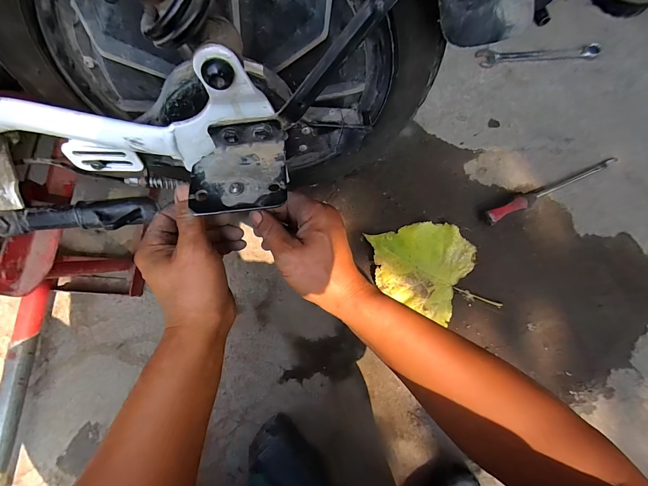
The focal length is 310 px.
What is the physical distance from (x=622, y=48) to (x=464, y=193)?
0.431 meters

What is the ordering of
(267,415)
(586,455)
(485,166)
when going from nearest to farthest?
1. (586,455)
2. (267,415)
3. (485,166)

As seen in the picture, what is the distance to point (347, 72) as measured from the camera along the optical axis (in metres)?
0.253

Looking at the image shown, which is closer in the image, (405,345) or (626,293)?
(405,345)

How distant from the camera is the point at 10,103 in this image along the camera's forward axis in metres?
0.208

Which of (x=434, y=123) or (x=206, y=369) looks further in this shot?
(x=434, y=123)

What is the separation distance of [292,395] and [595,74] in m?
0.852

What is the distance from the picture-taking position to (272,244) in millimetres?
289

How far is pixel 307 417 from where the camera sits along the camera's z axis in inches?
19.96

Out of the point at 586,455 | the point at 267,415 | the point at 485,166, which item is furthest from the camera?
the point at 485,166

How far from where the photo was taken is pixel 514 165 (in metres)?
0.589

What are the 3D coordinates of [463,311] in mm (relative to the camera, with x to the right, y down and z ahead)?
(244, 119, 536)

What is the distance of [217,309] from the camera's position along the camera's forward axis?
262 millimetres

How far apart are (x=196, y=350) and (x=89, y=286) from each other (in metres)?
0.455

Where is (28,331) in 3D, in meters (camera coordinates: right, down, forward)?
(-0.477, 0.143, 0.497)

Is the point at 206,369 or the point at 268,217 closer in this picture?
the point at 206,369

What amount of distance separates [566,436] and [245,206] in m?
0.294

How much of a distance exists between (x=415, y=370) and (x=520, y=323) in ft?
1.214

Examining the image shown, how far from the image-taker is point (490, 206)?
556 millimetres

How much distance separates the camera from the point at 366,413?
501mm

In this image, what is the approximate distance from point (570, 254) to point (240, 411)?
623mm

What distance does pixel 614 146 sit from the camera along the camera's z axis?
0.567 metres

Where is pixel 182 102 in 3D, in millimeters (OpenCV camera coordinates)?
(-101, -101, 220)
